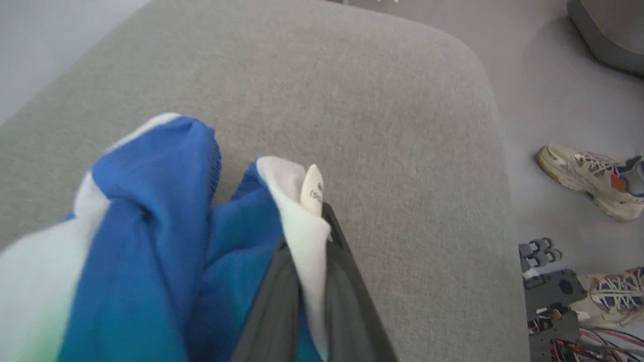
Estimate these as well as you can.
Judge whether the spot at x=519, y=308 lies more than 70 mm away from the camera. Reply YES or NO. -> YES
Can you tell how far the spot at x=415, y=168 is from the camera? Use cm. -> Depth: 19.7 cm.
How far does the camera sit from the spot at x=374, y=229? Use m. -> 0.166 m from the camera.
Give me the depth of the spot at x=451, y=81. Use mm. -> Looks like 256 mm.
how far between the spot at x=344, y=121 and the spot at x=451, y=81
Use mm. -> Close to 138 mm.
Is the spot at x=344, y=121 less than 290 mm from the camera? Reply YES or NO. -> YES
